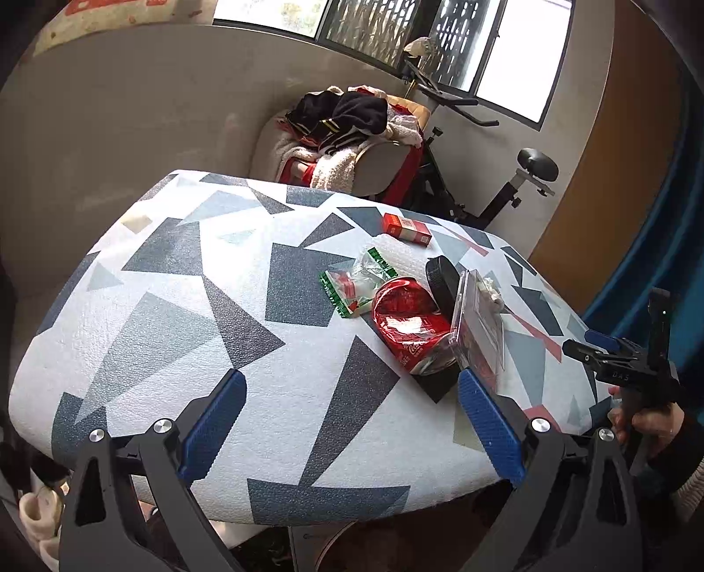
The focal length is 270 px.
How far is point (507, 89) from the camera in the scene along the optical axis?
1.07 meters

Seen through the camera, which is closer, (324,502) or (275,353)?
(324,502)

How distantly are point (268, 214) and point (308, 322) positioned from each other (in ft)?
0.80

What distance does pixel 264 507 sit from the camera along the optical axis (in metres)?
0.13

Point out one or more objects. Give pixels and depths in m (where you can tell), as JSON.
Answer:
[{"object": "black round lid", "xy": [442, 281], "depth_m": 0.294}, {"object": "green-and-clear wrapper", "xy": [356, 281]}, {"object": "wooden panel", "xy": [606, 175]}, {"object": "exercise bike", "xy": [508, 188], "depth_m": 0.984}, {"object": "red carton", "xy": [405, 229], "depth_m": 0.478}, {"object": "clear plastic case", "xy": [479, 325]}]

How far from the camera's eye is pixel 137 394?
154mm

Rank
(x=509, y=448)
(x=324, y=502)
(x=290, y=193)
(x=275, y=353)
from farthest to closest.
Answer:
(x=290, y=193), (x=275, y=353), (x=324, y=502), (x=509, y=448)

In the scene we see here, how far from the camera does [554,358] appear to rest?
33.6cm

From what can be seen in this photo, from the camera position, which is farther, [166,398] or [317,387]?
[317,387]

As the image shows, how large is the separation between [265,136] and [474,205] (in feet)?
3.70

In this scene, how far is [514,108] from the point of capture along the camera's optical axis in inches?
43.20

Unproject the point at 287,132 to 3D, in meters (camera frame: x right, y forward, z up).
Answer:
(-0.256, 0.956, 0.659)

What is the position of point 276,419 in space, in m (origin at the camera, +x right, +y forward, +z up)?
(-0.056, 0.185, -0.097)

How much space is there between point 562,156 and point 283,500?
1.58m

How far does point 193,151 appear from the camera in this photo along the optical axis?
881mm

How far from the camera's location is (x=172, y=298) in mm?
237

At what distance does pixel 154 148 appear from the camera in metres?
0.74

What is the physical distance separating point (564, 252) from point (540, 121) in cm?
94.9
